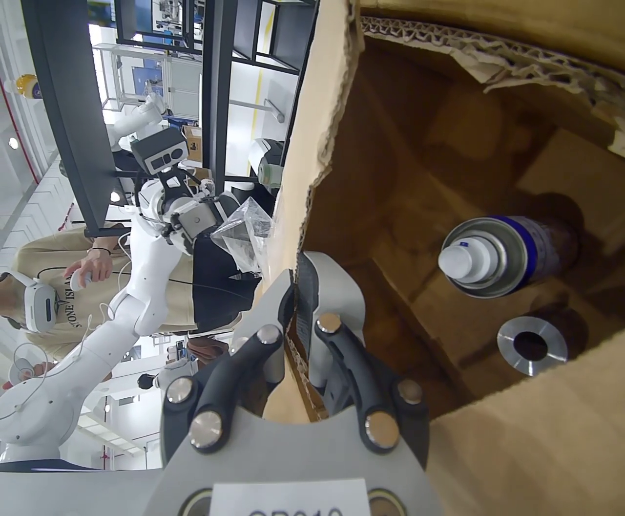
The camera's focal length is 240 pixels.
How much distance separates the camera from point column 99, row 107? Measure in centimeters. ~63.2 cm
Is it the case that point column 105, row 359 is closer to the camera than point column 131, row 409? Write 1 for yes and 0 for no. 1
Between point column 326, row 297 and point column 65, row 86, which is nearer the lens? point column 326, row 297
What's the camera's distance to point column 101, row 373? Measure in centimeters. ~48.2 cm
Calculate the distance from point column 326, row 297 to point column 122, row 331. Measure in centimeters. ~63.4 cm
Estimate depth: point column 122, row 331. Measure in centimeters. ~53.1 cm
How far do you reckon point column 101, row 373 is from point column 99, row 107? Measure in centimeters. ~70.6 cm
